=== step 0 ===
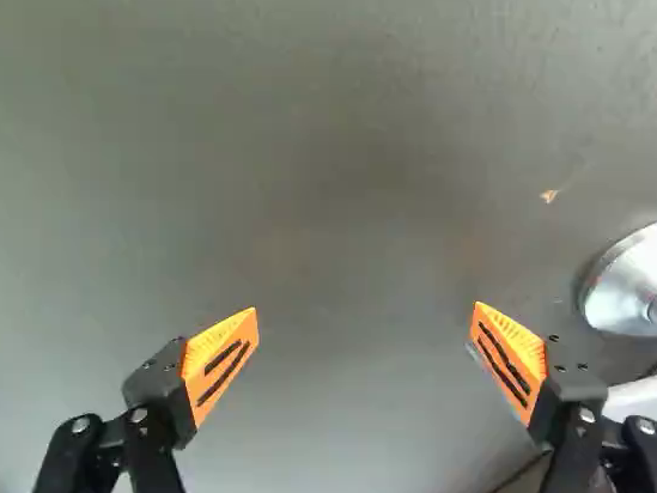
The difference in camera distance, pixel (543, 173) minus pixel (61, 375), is -6in.
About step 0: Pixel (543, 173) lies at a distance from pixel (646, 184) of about 2in.
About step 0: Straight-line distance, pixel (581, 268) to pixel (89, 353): 15in.
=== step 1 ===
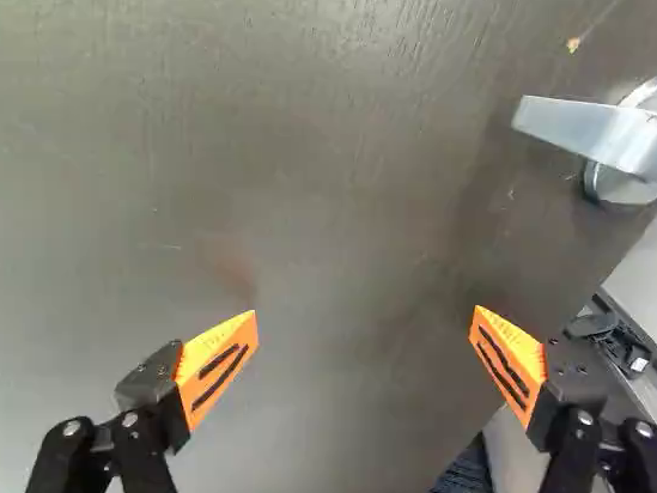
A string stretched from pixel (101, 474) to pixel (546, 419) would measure 7in.
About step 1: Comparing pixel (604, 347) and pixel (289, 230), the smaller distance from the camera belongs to pixel (289, 230).
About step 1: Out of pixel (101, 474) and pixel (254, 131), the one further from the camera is pixel (254, 131).
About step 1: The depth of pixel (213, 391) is 6in.
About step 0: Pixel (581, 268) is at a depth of 6in.
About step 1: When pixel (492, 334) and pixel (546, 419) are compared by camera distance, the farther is pixel (492, 334).
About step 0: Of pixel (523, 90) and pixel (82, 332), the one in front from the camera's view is pixel (523, 90).
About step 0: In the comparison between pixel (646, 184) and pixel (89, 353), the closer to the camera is pixel (646, 184).
